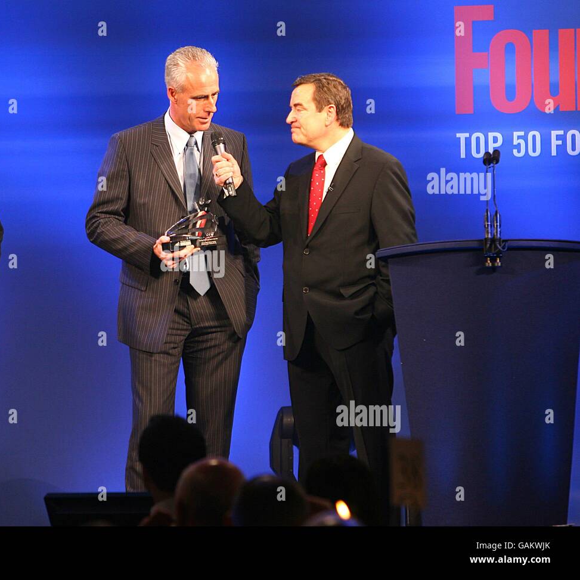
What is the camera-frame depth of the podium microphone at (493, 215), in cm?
642.6
